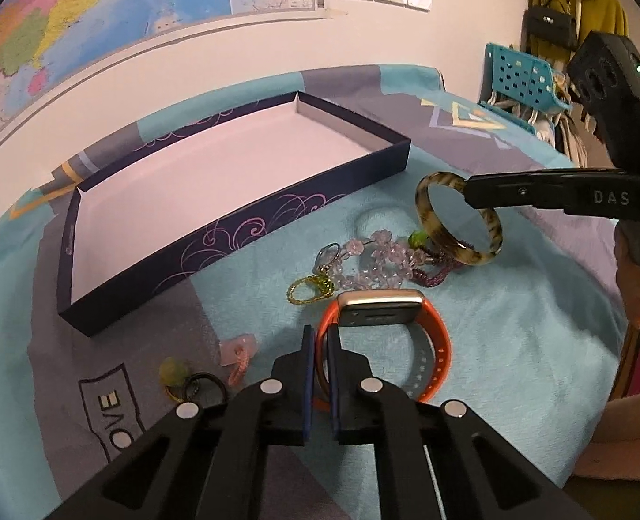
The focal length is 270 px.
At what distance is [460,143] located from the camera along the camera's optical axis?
0.279 metres

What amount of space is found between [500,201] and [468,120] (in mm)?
297

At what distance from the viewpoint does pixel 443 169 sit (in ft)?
0.778

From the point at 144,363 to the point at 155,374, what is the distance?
0.011 m

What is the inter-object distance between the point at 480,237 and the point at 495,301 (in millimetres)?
57

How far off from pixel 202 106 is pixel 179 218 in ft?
0.693

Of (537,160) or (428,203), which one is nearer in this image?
(428,203)

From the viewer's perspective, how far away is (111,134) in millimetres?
251

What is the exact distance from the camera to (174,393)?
0.368 feet

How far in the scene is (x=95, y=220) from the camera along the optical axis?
20.1 centimetres

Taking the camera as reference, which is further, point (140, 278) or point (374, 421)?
point (140, 278)

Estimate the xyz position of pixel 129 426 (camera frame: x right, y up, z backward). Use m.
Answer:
(-0.101, -0.088, -0.097)

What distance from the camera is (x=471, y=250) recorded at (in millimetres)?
126

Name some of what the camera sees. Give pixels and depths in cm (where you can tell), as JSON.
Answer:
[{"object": "pink clip", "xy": [241, 354], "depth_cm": 12.7}, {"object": "yellow-green ring", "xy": [310, 290]}, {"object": "green bead", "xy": [173, 372], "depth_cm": 11.2}, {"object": "orange watch", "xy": [435, 332], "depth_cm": 12.6}, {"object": "teal rack", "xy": [524, 80]}, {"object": "pink bead bracelet", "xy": [382, 261]}]

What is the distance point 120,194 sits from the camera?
0.733 feet

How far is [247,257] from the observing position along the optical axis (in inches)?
6.72

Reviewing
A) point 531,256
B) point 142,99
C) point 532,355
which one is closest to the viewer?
point 532,355

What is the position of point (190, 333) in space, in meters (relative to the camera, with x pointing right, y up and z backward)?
(-0.073, -0.041, -0.137)
